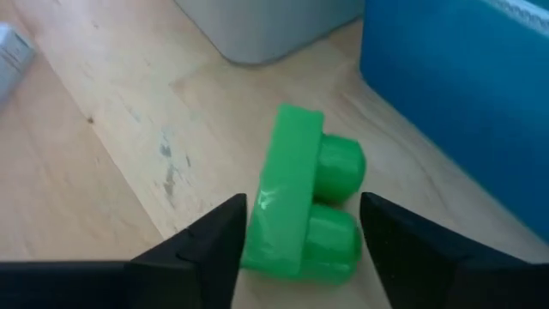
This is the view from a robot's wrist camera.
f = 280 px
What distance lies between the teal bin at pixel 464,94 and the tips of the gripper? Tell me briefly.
The gap is 2.9 inches.

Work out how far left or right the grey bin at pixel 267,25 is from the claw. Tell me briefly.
Close to 0.6 inches left.

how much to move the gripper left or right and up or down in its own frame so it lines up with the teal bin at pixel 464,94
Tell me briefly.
Move 2.4 inches right and 1.6 inches up.

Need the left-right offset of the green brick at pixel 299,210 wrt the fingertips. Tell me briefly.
For the green brick at pixel 299,210: 0.1 inches left.

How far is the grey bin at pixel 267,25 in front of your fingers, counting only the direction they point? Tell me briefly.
2.6 inches from the fingertips.

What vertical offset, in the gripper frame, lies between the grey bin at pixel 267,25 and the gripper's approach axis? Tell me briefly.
Shift 2.7 inches up to line up.

